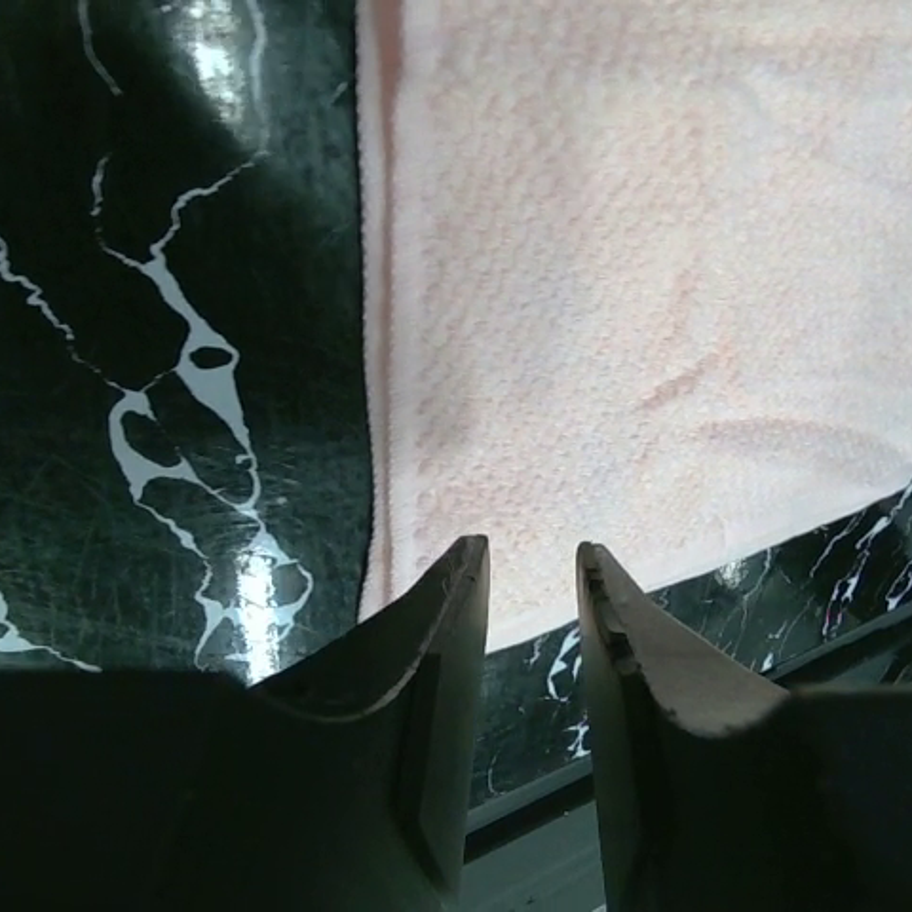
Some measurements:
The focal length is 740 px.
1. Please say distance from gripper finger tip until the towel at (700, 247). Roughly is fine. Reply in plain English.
The distance separating the towel from the fingertips is 9 centimeters.
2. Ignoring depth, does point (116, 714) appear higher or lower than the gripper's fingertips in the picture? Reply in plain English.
Point (116, 714) is lower in the picture.
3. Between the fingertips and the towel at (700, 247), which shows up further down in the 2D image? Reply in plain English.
In the 2D image, the fingertips appear further down.
